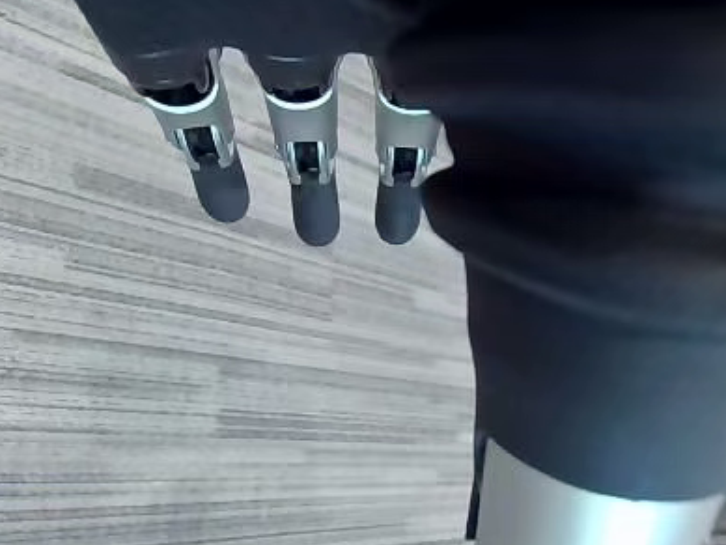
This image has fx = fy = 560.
Operator: Could you estimate how much farther the surface at 392,465 is from the camera than the surface at 56,364 in centimetres? No need to be exact. Write numbers in words.
Robot: eighteen centimetres
Operator: Could you estimate how much farther the surface at 38,226 is from the camera than the surface at 286,122 in centimetres? No need to be exact. Write numbers in words.
Robot: forty-one centimetres
Operator: Could you estimate how much farther the surface at 71,348 is from the camera than the surface at 430,202 in centimetres? No need to be exact. Write numbers in words.
Robot: forty-eight centimetres
Operator: In the actual world, the surface at 155,323 is how far from the surface at 430,202 in centimetres? No need to be exact. Write numbers in words.
Robot: fifty-seven centimetres
